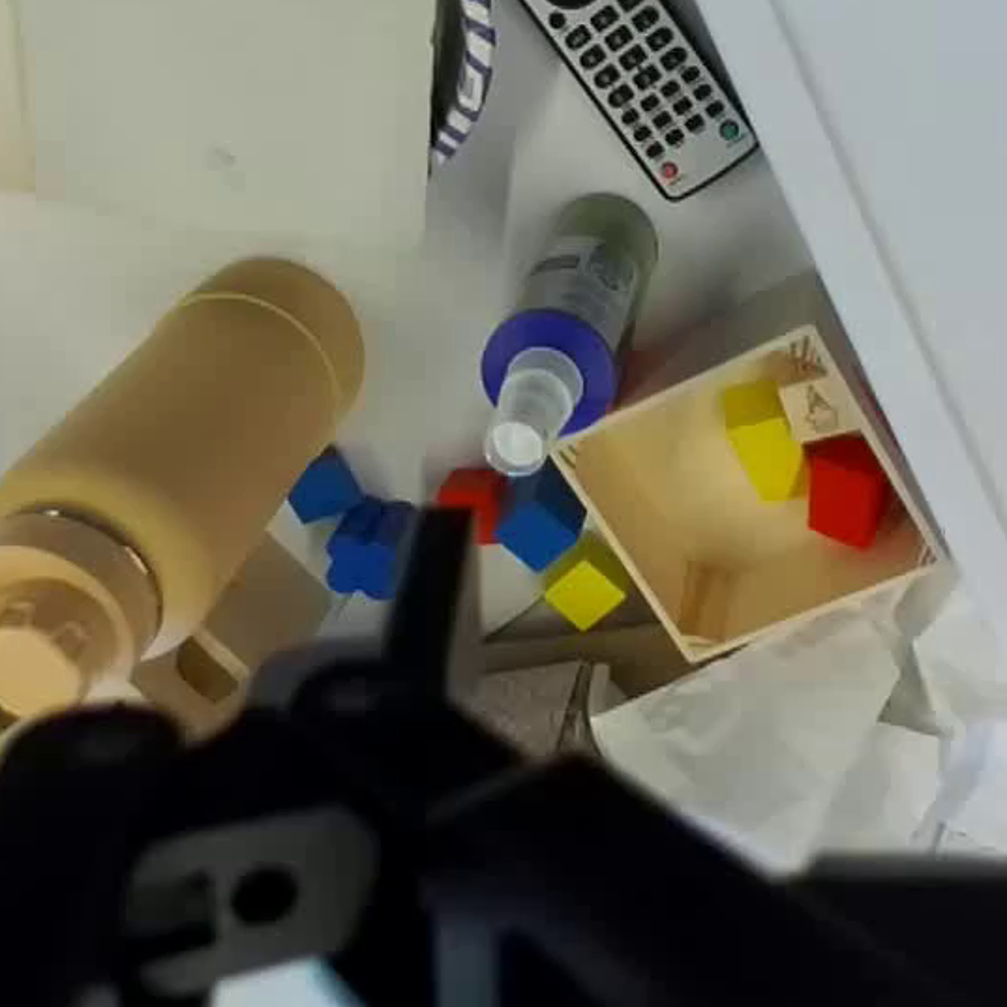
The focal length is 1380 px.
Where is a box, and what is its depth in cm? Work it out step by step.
Pixel: (730, 561)
Edge pixels: (675, 343), (802, 617)
Apparent span = √((802 - 675)² + (617 - 343)²) = 302 px
Actual span ≈ 14.4 cm
Distance = focal length · actual span / apparent span = 1380 · 14.4 / 302 = 65.8 cm
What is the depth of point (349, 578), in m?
0.69
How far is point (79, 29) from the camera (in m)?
0.58
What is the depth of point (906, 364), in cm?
52.2
